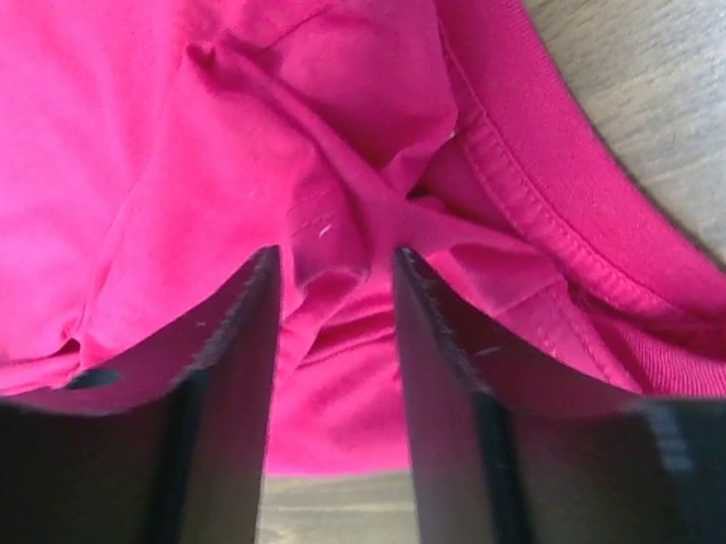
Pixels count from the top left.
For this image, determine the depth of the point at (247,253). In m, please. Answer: 0.176
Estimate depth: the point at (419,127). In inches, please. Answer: 5.5
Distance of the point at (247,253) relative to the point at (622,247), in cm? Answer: 10.2
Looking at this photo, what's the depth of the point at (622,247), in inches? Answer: 5.5
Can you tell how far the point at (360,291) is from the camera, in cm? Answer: 16.6
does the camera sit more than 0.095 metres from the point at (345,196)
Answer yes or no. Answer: yes
